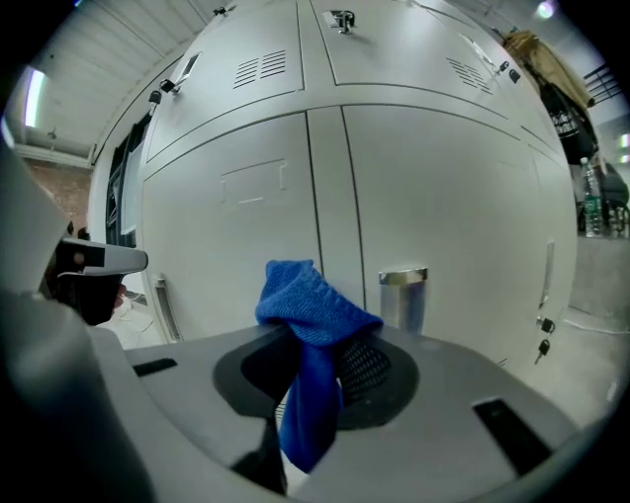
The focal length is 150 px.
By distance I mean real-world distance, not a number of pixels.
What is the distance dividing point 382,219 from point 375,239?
0.63 inches

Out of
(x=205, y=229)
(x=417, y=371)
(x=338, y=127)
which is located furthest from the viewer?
(x=205, y=229)

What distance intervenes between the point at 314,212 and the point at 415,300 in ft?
0.365

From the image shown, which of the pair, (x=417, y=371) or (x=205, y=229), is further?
(x=205, y=229)

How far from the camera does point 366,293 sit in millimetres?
113

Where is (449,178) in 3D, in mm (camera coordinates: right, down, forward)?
(114, -62, 93)

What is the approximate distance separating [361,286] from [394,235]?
0.047m

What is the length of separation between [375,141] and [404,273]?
0.108 metres

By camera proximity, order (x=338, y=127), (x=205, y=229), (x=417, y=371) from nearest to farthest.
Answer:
(x=417, y=371) → (x=338, y=127) → (x=205, y=229)

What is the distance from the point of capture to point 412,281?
0.107 metres

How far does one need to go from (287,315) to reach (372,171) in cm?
11.7

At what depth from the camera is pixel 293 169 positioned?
110 mm

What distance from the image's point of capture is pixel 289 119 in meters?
0.105

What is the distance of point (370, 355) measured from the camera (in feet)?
0.204

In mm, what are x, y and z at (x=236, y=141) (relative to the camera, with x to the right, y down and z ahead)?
(-75, -104, 114)

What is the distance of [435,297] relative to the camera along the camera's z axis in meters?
0.106

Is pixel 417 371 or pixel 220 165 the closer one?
pixel 417 371

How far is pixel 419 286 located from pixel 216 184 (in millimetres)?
203

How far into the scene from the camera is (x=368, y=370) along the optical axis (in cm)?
6.2

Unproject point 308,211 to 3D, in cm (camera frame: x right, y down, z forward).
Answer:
(-0.5, -3.0, 11.2)

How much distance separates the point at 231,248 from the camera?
12.5 centimetres

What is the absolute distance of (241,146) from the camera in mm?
113

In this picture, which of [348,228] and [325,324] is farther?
[348,228]
